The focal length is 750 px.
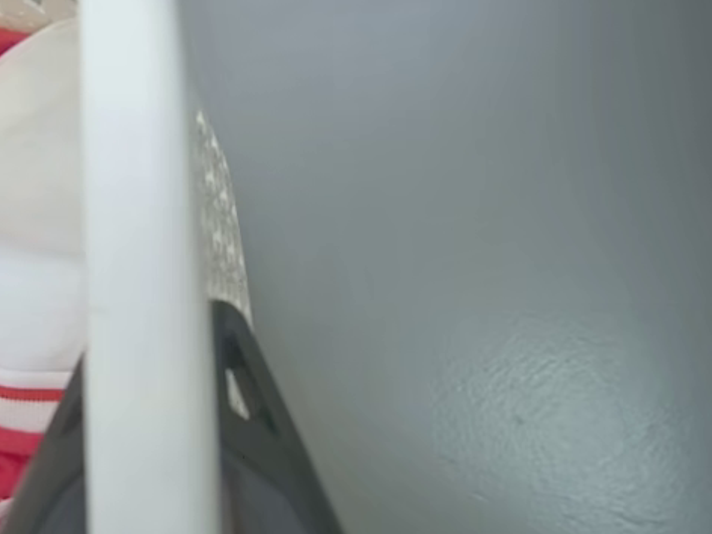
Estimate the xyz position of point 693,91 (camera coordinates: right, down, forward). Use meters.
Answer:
(0.081, -0.044, 0.209)

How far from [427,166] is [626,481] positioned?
92mm

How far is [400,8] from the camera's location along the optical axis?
0.703 ft

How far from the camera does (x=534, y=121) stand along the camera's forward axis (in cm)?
21.1

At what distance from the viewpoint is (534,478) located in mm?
206

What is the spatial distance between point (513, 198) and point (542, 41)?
42 mm

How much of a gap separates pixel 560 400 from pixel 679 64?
0.089m

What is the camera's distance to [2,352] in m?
0.163

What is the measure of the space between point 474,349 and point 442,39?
0.275 ft

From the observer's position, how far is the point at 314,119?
213 millimetres

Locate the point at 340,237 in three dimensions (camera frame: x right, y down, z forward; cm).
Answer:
(-0.5, -0.8, 21.1)

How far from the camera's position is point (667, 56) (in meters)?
0.210

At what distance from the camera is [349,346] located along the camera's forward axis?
210mm

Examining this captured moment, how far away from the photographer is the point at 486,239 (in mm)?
209

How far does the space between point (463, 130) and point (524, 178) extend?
0.065 ft

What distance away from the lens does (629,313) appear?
20.6 centimetres

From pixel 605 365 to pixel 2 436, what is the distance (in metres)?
0.152

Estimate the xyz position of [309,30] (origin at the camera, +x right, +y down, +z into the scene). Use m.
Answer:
(-0.013, -0.068, 0.215)
